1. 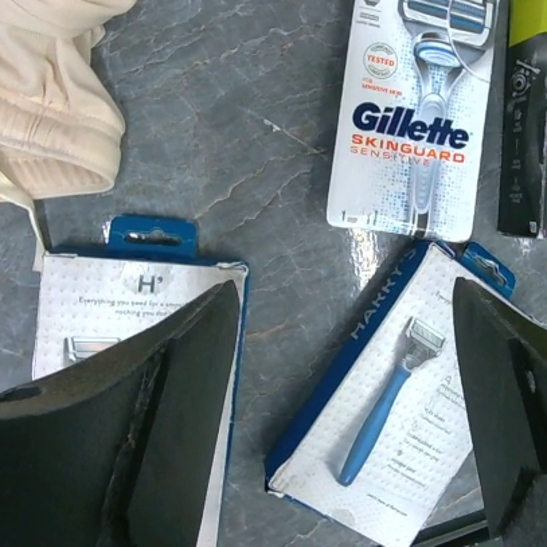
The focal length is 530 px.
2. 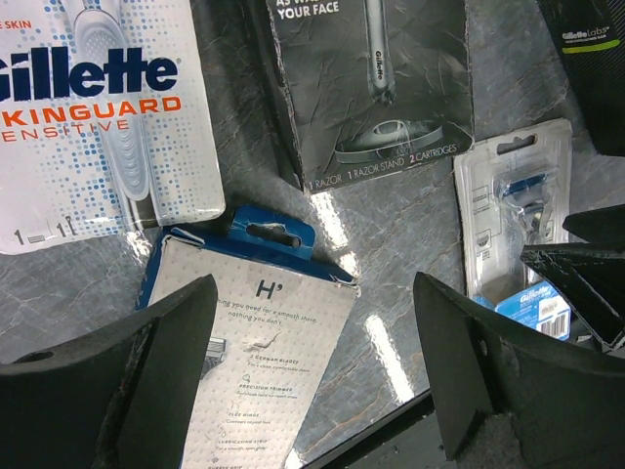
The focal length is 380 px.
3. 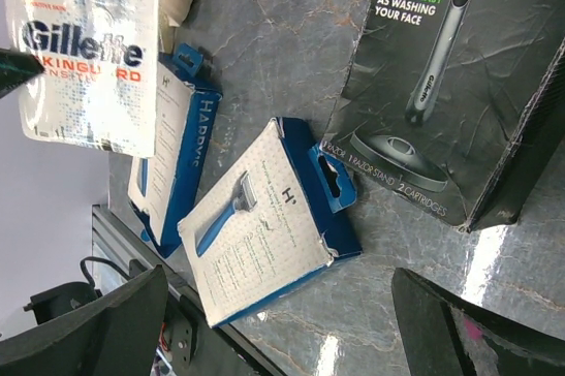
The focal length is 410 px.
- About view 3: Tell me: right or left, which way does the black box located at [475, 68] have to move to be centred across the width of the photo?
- left
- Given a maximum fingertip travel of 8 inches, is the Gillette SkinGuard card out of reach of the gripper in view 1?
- yes
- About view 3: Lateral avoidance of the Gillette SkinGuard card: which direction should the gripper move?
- right
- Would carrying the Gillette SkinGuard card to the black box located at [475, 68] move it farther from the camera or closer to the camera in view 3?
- closer
